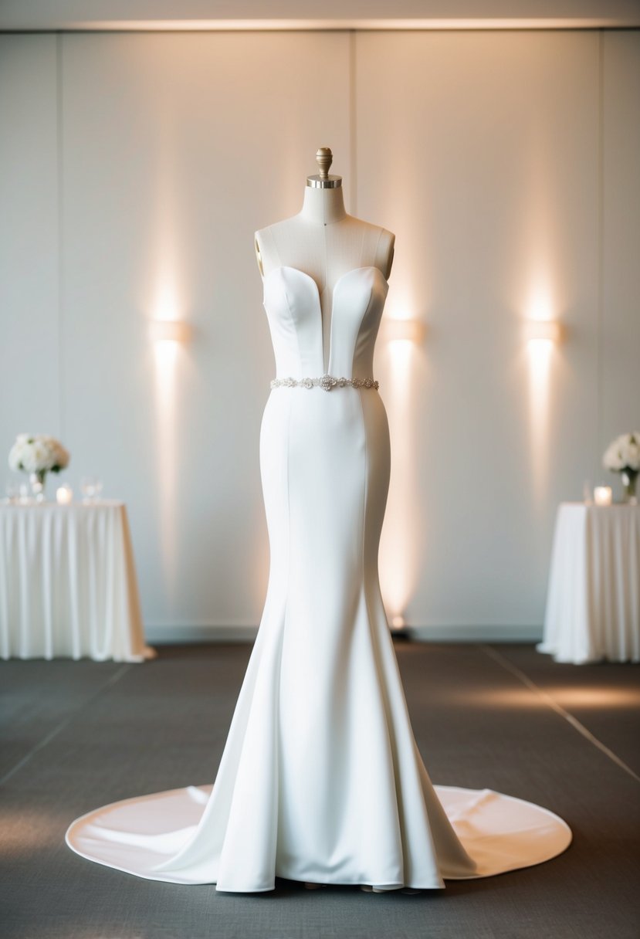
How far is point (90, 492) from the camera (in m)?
7.312
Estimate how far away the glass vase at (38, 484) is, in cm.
721.9
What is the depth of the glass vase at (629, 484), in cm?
740.6
